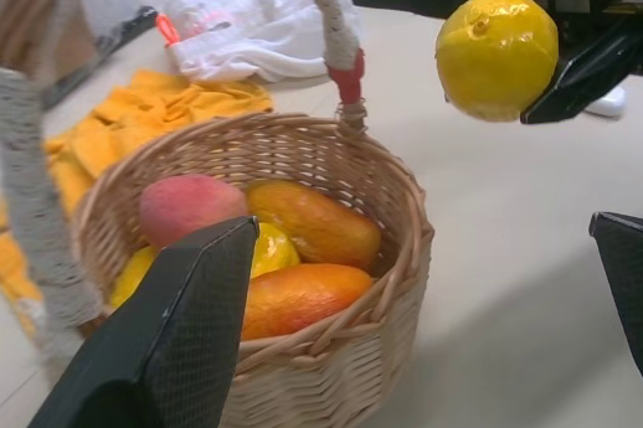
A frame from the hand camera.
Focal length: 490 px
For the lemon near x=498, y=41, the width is 5.3 cm.
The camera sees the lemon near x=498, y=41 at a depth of 19.8 cm.
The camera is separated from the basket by 22.1 cm.
